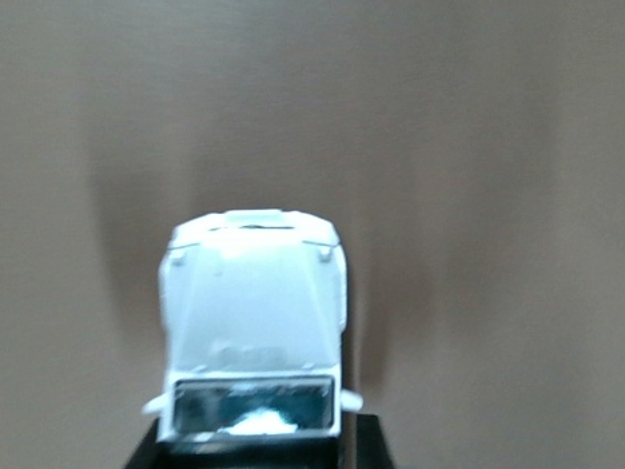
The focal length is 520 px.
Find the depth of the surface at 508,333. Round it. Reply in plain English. Looks like 0.16 m.
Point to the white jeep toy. 255,307
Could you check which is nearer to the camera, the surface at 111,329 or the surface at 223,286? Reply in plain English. The surface at 223,286 sits closer.
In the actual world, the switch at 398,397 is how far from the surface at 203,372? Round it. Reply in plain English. This photo doesn't show any switch.
